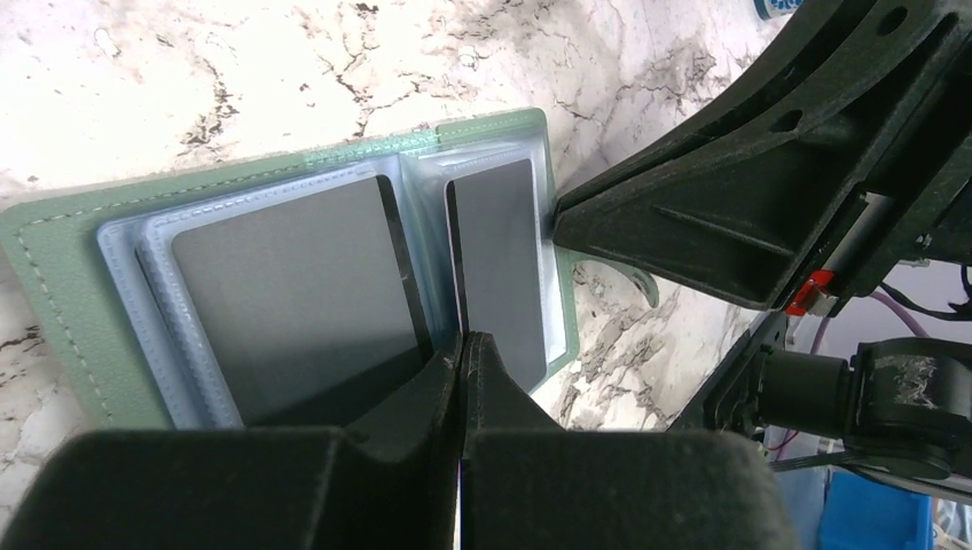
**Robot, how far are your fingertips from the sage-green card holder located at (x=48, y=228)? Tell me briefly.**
9.8 cm away.

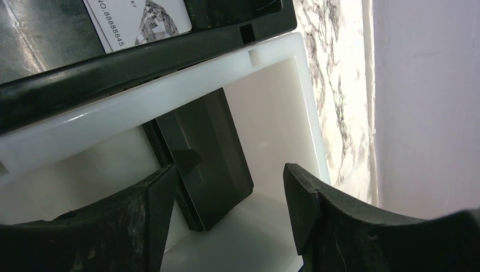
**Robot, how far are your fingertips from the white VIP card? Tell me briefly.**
10.0 cm away.

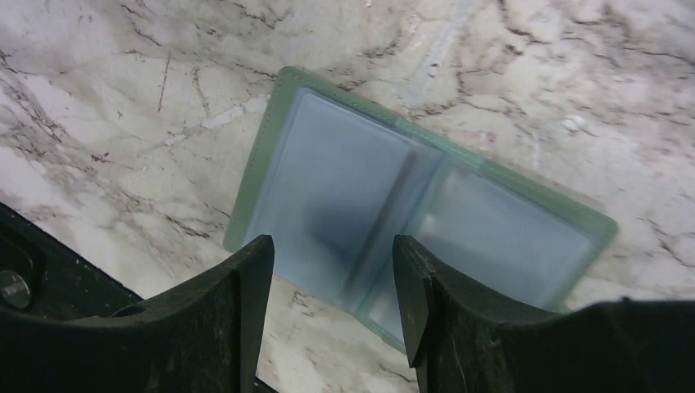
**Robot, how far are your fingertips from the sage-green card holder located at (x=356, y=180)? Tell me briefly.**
3.7 cm away.

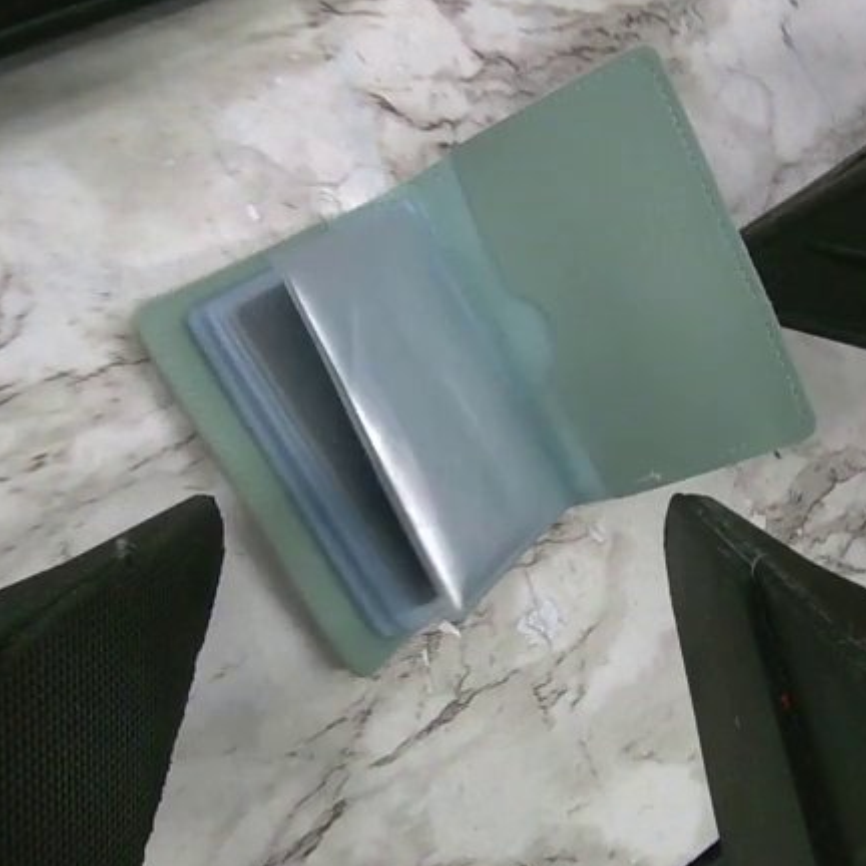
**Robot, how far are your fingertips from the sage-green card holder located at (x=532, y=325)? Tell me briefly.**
8.2 cm away.

